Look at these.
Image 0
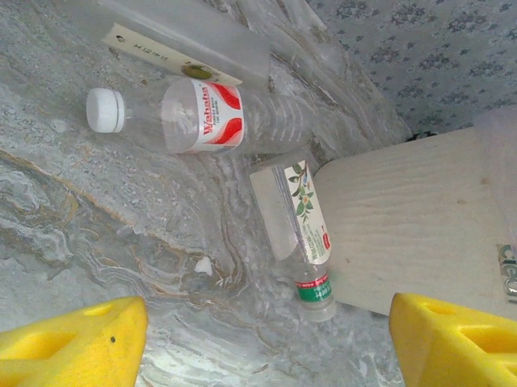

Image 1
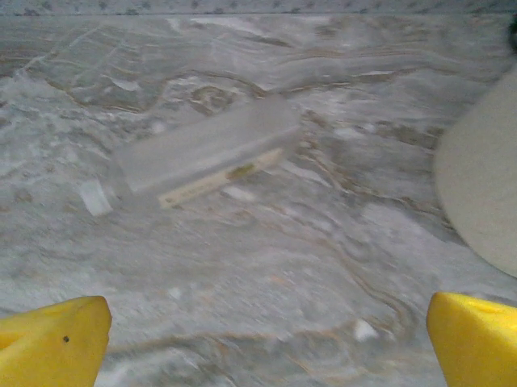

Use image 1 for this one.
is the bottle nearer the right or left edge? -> left
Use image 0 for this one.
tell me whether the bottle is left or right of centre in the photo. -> left
